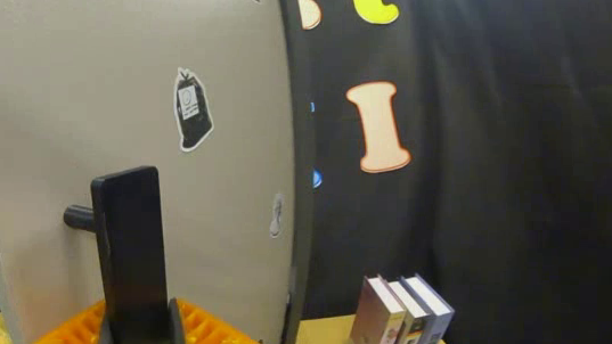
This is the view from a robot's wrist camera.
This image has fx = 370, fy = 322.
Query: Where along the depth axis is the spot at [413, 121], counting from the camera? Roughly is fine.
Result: 112cm
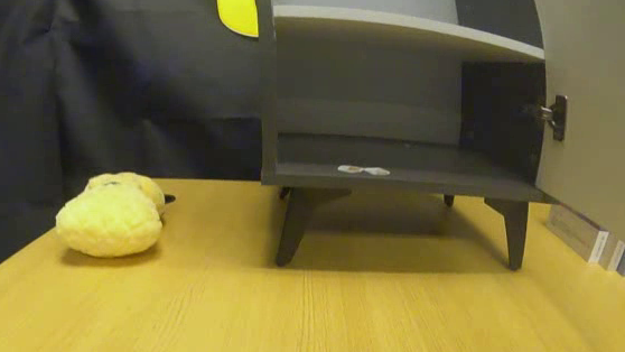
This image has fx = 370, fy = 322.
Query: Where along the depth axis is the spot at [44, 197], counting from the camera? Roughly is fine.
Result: 73cm
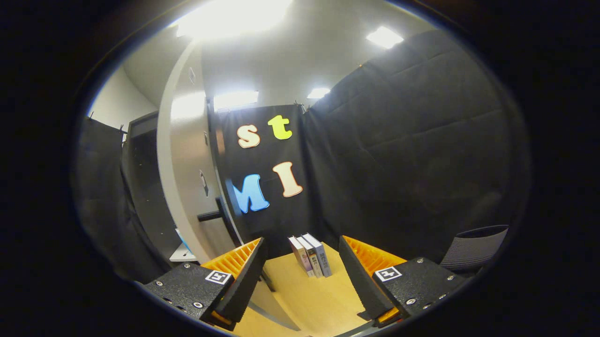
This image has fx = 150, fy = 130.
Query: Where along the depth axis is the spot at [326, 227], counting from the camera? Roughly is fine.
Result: 120cm
